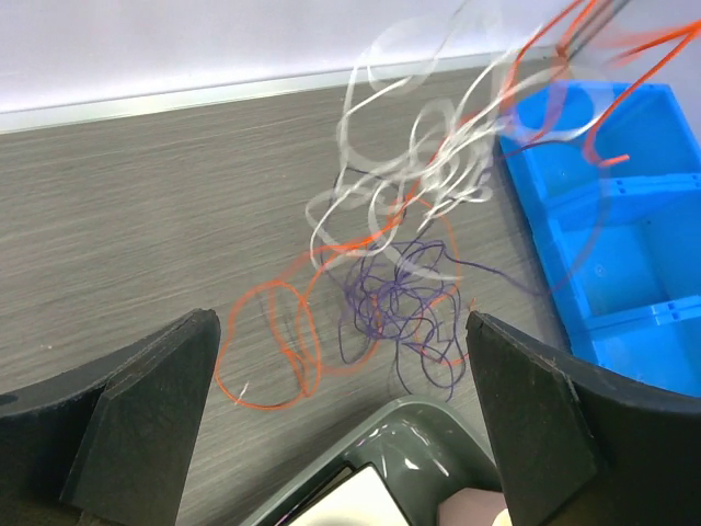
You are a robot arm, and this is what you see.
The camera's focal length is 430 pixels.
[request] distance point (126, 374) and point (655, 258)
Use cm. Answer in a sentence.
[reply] Taking depth into account, point (126, 374) and point (655, 258) are 73.5 cm apart.
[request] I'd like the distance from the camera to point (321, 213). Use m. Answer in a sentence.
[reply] From the lens, point (321, 213) is about 0.504 m away.
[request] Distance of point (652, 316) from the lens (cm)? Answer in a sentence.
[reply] The range from the camera to point (652, 316) is 45.3 cm.
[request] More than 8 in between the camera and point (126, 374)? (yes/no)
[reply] No.
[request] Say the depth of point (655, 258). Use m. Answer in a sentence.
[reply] The range from the camera to point (655, 258) is 0.630 m.
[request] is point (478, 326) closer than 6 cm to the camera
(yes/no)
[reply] No.
